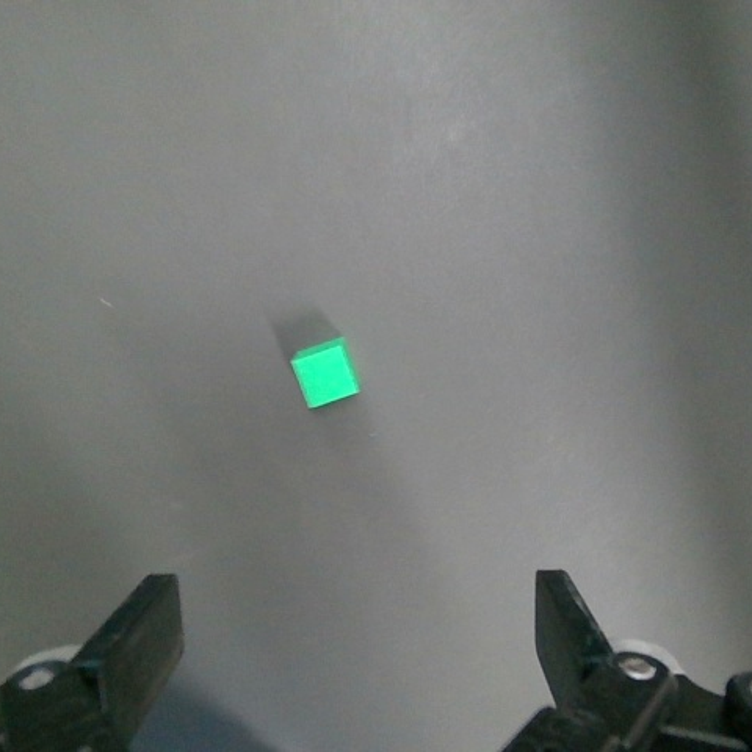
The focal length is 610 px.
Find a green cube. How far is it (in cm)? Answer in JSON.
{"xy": [325, 372], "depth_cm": 41.0}
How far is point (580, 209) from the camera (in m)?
0.420
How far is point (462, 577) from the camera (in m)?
0.489
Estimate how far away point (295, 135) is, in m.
0.400
